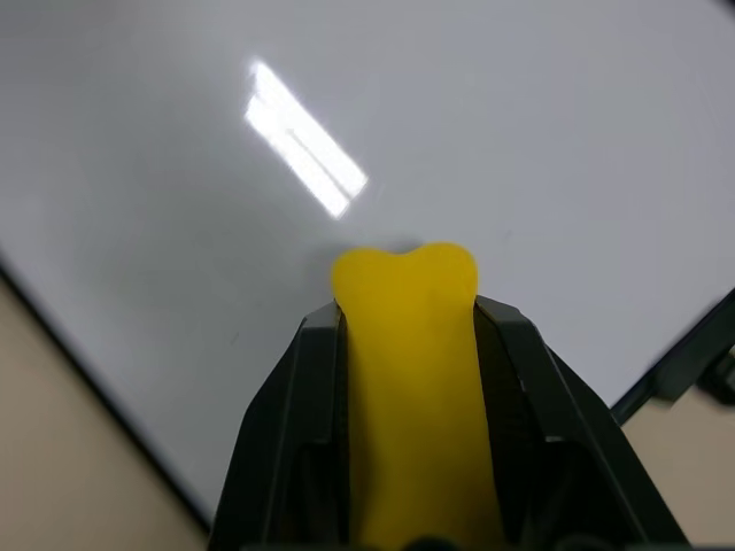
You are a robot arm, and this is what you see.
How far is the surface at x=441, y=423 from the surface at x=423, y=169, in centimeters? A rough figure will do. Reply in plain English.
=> Straight-line distance, the surface at x=441, y=423 to the surface at x=423, y=169: 8 cm.
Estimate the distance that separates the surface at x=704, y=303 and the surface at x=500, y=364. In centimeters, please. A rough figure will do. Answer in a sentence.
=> In the real scene, the surface at x=704, y=303 and the surface at x=500, y=364 are separated by 9 cm, point to point.
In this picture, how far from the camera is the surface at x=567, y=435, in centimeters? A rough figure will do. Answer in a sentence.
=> The surface at x=567, y=435 lies at roughly 6 cm from the camera.
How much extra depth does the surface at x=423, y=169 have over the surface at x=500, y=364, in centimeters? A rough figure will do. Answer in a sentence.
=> The distance from the camera to the surface at x=423, y=169 minus the distance to the surface at x=500, y=364 comes out to 6 cm.
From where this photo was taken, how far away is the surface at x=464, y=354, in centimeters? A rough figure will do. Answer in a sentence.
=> The camera is separated from the surface at x=464, y=354 by 9 cm.
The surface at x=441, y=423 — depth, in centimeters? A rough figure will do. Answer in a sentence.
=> From where the picture was taken, the surface at x=441, y=423 is about 8 cm away.
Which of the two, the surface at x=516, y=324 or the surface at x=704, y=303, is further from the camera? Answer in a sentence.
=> For the surface at x=516, y=324 versus the surface at x=704, y=303, the deeper object is the surface at x=704, y=303.
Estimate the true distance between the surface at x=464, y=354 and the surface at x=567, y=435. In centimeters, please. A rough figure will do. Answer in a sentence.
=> The vector from the surface at x=464, y=354 to the surface at x=567, y=435 has a length of 3 cm.
